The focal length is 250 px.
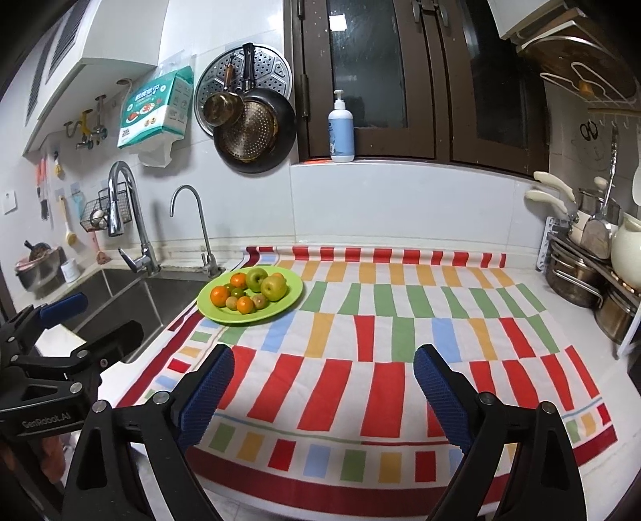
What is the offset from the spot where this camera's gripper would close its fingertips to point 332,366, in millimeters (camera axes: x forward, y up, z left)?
(196, -88, -10)

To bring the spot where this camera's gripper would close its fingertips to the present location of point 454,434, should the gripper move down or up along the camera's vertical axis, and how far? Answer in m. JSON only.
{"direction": "down", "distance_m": 0.018}

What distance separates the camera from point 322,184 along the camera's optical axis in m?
0.577

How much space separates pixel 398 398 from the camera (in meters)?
0.268

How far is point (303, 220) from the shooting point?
0.630m

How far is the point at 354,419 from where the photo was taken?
0.247 meters

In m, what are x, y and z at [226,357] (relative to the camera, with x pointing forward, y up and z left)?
(0.102, -0.037, 0.045)

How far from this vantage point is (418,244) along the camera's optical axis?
0.599m

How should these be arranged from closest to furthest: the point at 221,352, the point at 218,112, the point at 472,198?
the point at 221,352 → the point at 218,112 → the point at 472,198

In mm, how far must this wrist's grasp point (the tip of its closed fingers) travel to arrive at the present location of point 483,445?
94

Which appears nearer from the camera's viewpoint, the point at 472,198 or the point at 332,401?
the point at 332,401

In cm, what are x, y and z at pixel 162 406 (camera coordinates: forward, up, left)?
(6.3, -4.5, 5.6)

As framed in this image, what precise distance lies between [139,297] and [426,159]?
0.875 m

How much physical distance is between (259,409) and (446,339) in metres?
0.294

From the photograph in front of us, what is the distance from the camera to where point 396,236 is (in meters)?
0.605

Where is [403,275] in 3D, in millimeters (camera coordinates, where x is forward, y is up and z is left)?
(553, 1, -184)

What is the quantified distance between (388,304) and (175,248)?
70.8 cm

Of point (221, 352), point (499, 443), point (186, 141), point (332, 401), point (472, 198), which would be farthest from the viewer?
point (186, 141)

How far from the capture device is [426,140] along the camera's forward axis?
53.5 centimetres

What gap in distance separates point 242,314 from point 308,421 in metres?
0.239

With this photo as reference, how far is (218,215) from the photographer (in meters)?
0.662

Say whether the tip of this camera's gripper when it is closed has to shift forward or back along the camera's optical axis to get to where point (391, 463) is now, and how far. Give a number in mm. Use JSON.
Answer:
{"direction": "forward", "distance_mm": 62}

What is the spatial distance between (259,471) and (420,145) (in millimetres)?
723

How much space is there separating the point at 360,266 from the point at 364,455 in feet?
1.498

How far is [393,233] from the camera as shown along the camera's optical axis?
0.604 metres

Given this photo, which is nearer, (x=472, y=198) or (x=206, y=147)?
(x=472, y=198)

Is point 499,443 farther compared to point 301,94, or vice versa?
point 301,94
